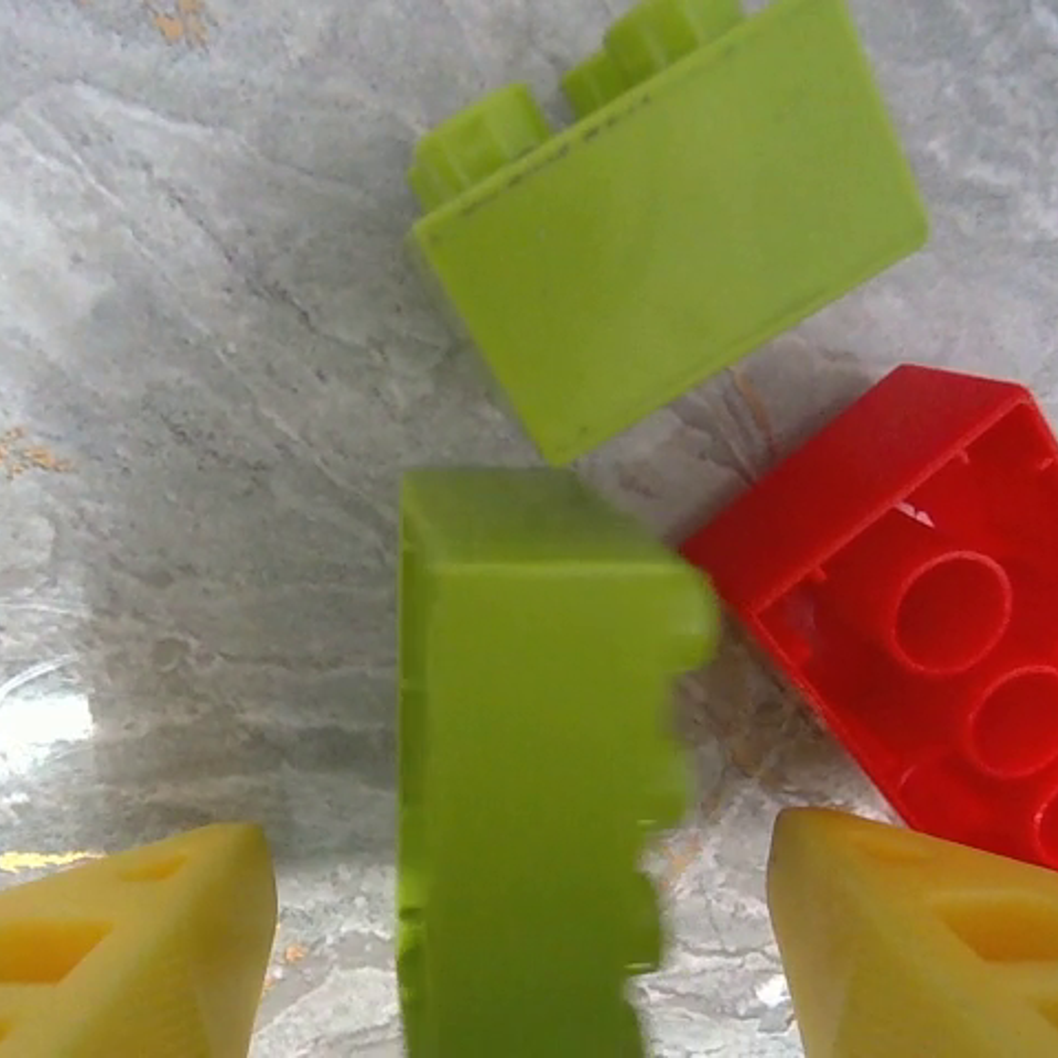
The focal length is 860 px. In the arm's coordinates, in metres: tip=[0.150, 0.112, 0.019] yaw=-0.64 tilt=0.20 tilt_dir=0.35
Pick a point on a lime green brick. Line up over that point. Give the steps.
Lime green brick: at (532, 728)
Going straight down, the gripper lands at: (521, 855)
Error right in the picture ≈ -0.002 m
Error up in the picture ≈ 0.027 m
Picture right, in the arm's axes = (cos(yaw), sin(yaw)) = (cos(-0.64), sin(-0.64)) = (0.802, -0.597)
Picture up, in the arm's axes = (-sin(yaw), cos(yaw)) = (0.597, 0.802)
Move = error right × picture right + error up × picture up = -0.002 × (0.802, -0.597) + 0.027 × (0.597, 0.802) = (0.015, 0.023) m
New position = tip + move = (0.150, 0.112) + (0.015, 0.023) = (0.165, 0.135) m
Length of the move = √(0.015² + 0.023²) = 0.027 m
Lined up to begin with (within 0.02 m)? 0.027 ≥ 0.02, so no
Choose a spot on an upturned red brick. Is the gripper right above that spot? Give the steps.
Upturned red brick: at (951, 640)
Going straight down, the gripper lands at: (521, 855)
Error right in the picture ≈ 0.040 m
Error up in the picture ≈ 0.026 m
Picture right, in the arm's axes = (cos(yaw), sin(yaw)) = (cos(-0.64), sin(-0.64)) = (0.802, -0.597)
Picture up, in the arm's axes = (-sin(yaw), cos(yaw)) = (0.597, 0.802)
Move = error right × picture right + error up × picture up = 0.040 × (0.802, -0.597) + 0.026 × (0.597, 0.802) = (0.048, -0.003) m
New position = tip + move = (0.150, 0.112) + (0.048, -0.003) = (0.198, 0.109) m
Length of the move = √(0.048² + (-0.003)²) = 0.048 m
Lined up (within 0.02 m)? 0.048 ≥ 0.02, so no
